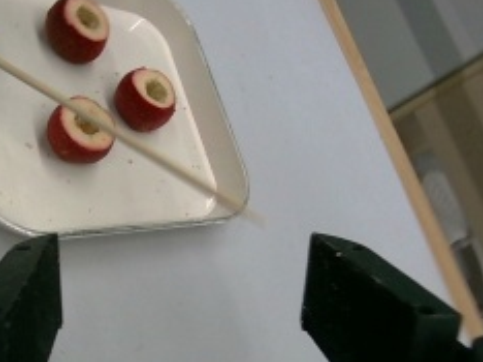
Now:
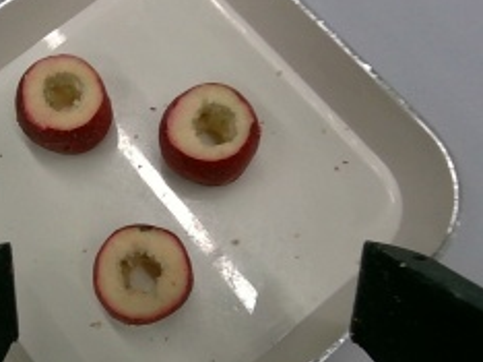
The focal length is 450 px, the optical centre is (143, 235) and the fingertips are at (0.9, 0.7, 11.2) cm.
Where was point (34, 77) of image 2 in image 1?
[75, 0]
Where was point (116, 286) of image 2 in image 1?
[71, 119]
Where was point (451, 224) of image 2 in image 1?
[242, 201]
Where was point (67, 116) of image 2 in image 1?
[84, 29]
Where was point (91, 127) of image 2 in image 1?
[92, 46]
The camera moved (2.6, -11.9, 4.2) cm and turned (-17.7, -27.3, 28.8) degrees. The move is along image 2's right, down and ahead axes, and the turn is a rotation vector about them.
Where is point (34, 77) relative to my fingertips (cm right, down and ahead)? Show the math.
In image 1: (75, 0)
Lens distortion: small
With the camera's turn undone = (75, 0) rotated by (17.7, 27.3, -28.8) degrees = (125, -180)
Disparity in y = -180 - 77 = -257 px
Pixels from centre = -180 - 235 = -415 px
Depth = (focal length × move down - pixels from centre × move ahead) / disparity = (450 × (-11.9) - (-415) × 4.2) / (-257) = (-5355 - (-1743)) / (-257) = -3612 / (-257) = 14.1 cm
Right of the camera = (x - centre x) × depth / focal length = (34 - 143) × 14.1 / 450 = -3.4 cm
Down from the camera = (y - centre y) × depth / focal length = (77 - 235) × 14.1 / 450 = -5.0 cm
From the fingertips = (right, down, depth) - fingertips = (-3.4, -5.0, 14.1) - (0.9, 0.7, 11.2) = (-4.3, -5.7, 2.9) cm
Is that point where the fingertips would close? no
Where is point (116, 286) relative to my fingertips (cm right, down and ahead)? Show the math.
In image 1: (71, 119)
Lens distortion: small
With the camera's turn undone = (71, 119) rotated by (17.7, 27.3, -28.8) degrees = (193, -44)
Disparity in y = -44 - 286 = -330 px
Pixels from centre = -44 - 235 = -279 px
Depth = (focal length × move down - pixels from centre × move ahead) / disparity = (450 × (-11.9) - (-279) × 4.2) / (-330) = (-5355 - (-1171.8)) / (-330) = -4183.2 / (-330) = 12.7 cm
Right of the camera = (x - centre x) × depth / focal length = (116 - 143) × 12.7 / 450 = -0.8 cm
Down from the camera = (y - centre y) × depth / focal length = (286 - 235) × 12.7 / 450 = 1.4 cm
From the fingertips = (right, down, depth) - fingertips = (-0.8, 1.4, 12.7) - (0.9, 0.7, 11.2) = (-1.7, 0.7, 1.5) cm
Is that point where the fingertips would close? maybe
